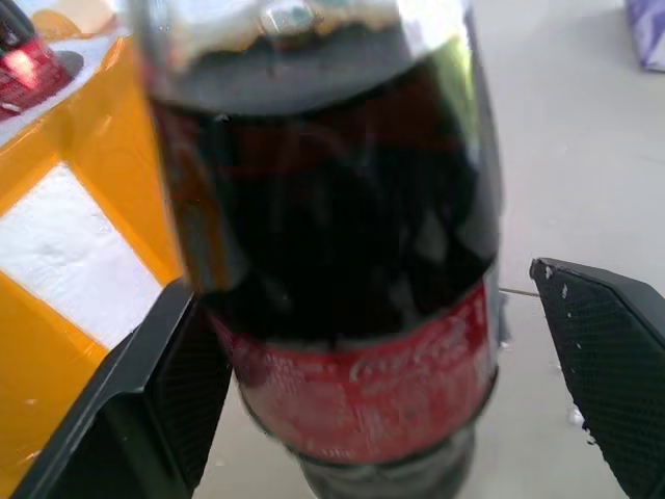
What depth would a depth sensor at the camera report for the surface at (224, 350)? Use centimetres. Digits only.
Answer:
7.2
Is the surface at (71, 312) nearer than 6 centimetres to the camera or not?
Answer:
Nope.
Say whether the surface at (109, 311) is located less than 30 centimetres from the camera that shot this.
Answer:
Yep.
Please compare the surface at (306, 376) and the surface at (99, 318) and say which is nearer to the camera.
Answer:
surface at (306, 376)
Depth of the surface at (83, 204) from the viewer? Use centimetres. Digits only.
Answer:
13.8
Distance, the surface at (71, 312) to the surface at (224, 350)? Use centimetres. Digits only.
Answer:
9.4
